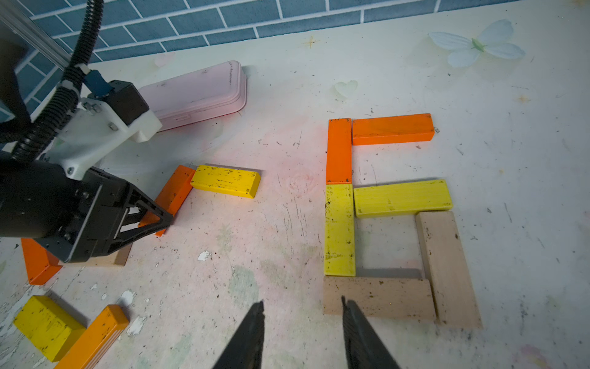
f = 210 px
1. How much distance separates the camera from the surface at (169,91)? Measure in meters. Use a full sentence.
From the lens, the surface at (169,91) is about 0.346 m away.
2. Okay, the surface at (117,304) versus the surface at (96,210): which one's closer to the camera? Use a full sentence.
Between the surface at (96,210) and the surface at (117,304), the nearer to the camera turns out to be the surface at (96,210).
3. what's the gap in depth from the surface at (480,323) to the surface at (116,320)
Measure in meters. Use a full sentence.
Taking the surface at (480,323) as the reference, the surface at (116,320) is farther away by 0.062 m.
